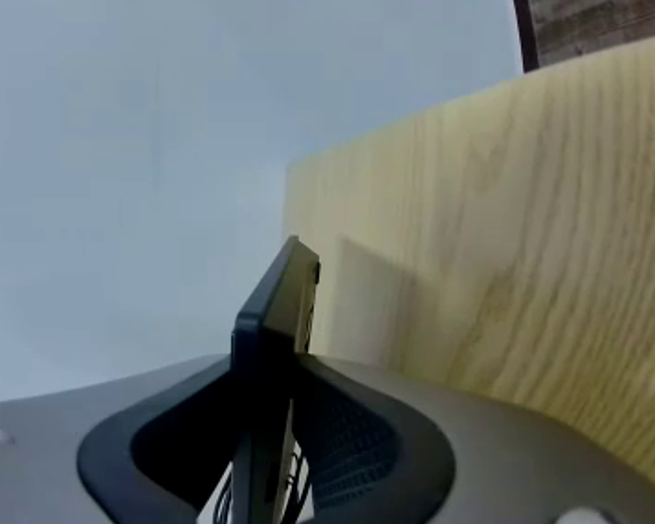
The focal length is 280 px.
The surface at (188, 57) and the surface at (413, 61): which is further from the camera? The surface at (413, 61) is the more distant one.
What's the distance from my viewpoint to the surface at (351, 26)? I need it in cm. The depth is 45.7cm.
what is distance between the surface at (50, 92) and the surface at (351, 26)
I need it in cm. Approximately 61.0cm.
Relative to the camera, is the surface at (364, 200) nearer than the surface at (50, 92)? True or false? true
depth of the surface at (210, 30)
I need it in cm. 36.6cm from the camera.
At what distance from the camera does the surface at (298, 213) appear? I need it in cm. 40.5cm, roughly.
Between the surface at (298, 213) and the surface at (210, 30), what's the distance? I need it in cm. They're about 38.3cm apart.
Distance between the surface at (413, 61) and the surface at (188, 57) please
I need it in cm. That's roughly 47.5cm.
